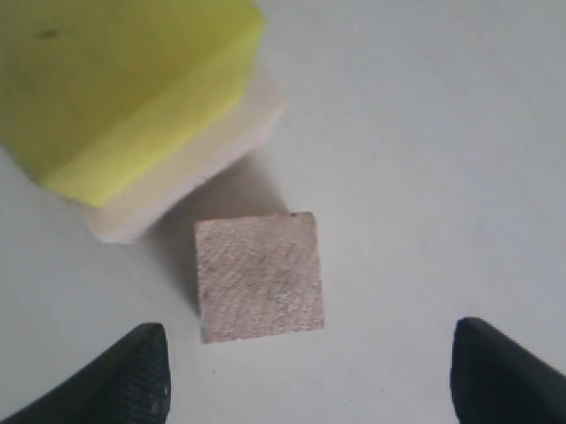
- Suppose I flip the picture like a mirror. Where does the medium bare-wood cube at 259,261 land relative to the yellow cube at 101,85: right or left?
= left
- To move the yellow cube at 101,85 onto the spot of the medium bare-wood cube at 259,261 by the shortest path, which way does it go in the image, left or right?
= right
